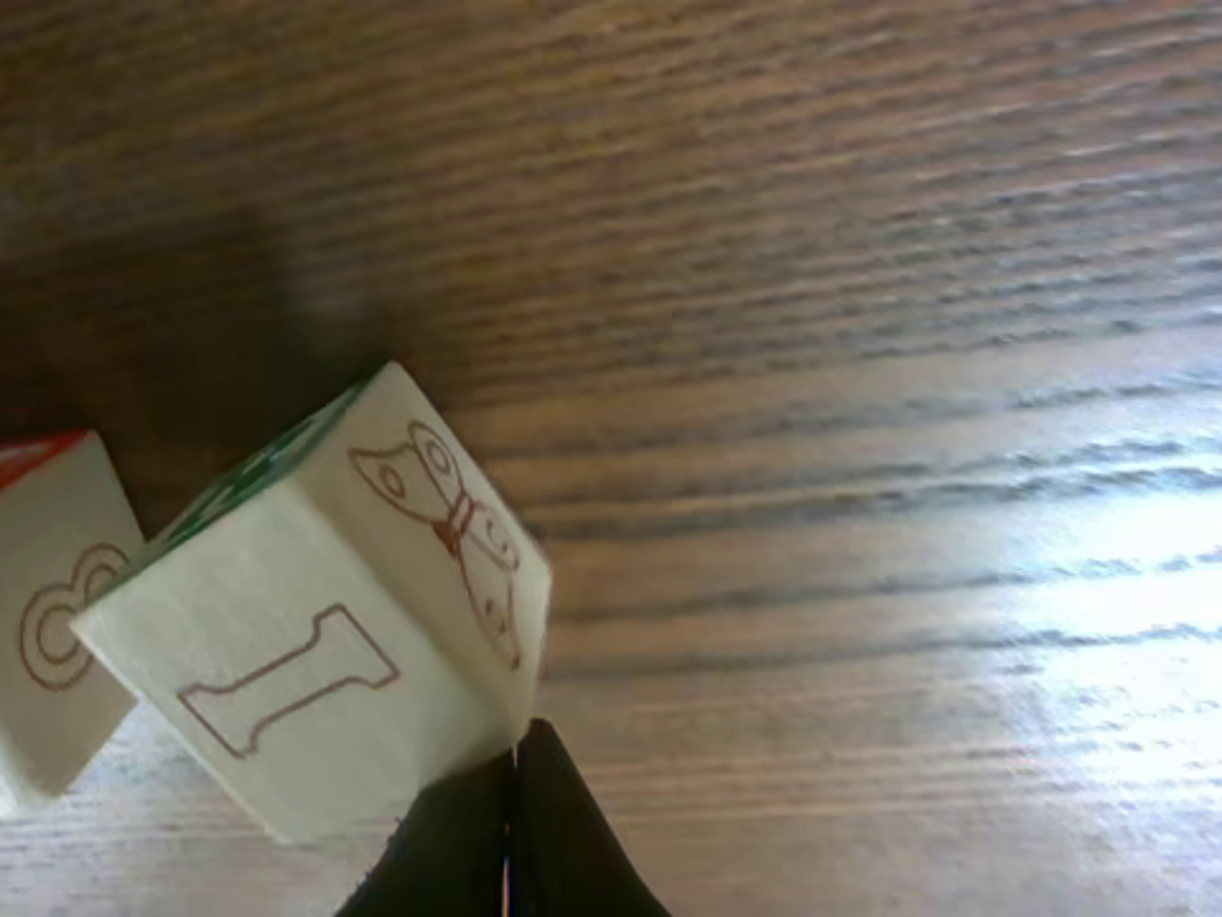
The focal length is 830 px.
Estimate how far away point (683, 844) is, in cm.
11.2
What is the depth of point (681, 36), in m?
0.07
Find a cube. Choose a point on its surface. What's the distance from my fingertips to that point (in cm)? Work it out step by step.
Where the fingertips would meet: pixel (500, 759), depth ≈ 9.5 cm
Cube: pixel (319, 622), depth ≈ 6.9 cm
Forward = object depth - fingertip depth = 6.9 - 9.5 = -2.6 cm
Right of the fingertips ≈ -1.5 cm
Down from the fingertips ≈ -2.1 cm
Distance = √(forward² + right² + down²) = √((-2.6)² + (-1.5)² + (-2.1)²) = 3.7 cm
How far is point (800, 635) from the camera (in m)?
0.10
